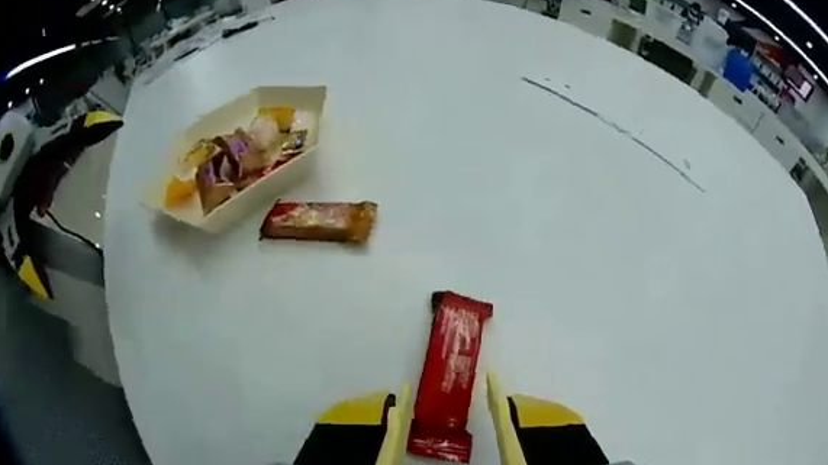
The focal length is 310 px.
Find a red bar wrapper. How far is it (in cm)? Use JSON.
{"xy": [450, 377], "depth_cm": 14.8}
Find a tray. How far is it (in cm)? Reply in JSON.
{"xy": [309, 99], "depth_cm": 27.1}
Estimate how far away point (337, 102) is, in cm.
30.7
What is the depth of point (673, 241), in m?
0.231
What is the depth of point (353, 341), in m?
0.168
